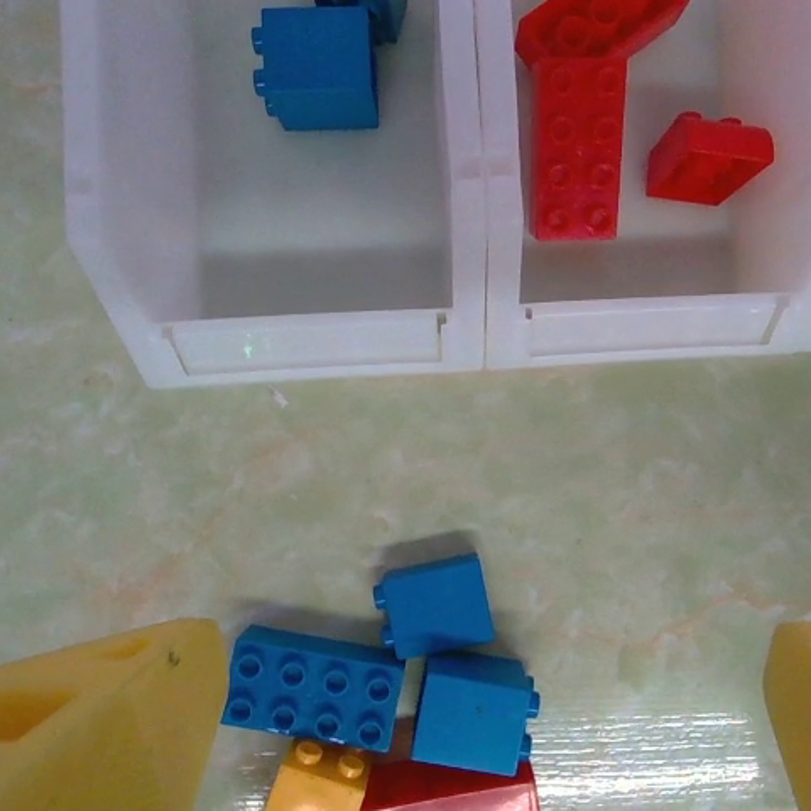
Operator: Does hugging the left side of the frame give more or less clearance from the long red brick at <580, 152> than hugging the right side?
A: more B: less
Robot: A: more
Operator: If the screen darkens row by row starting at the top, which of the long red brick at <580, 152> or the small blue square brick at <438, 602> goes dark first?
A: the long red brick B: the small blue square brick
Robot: A: the long red brick
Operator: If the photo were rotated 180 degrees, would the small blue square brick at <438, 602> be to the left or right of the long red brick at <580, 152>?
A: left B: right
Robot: B: right
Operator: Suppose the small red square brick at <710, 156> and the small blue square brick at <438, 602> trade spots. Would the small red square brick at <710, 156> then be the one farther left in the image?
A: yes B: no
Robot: A: yes
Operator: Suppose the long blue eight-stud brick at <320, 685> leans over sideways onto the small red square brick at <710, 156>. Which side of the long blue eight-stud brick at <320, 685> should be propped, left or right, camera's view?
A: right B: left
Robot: A: right
